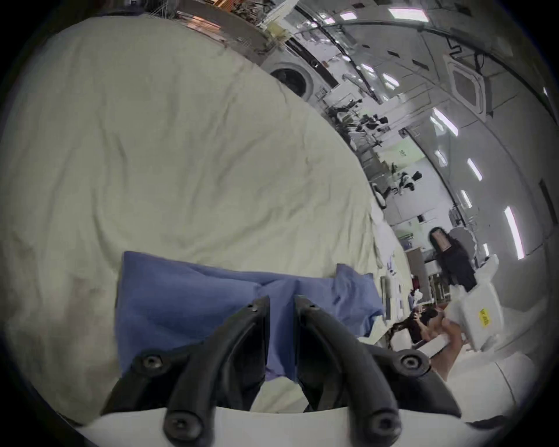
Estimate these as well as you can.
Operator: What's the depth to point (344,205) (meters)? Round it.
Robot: I'd estimate 0.47 meters.
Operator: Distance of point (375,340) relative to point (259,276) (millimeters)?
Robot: The distance is about 448 millimeters.
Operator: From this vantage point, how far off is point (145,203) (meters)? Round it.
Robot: That's 0.12 meters.
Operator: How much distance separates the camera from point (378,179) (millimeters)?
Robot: Looks like 4375 millimeters.
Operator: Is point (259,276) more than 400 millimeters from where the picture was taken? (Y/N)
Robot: N
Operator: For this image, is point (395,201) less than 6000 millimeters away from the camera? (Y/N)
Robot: Y
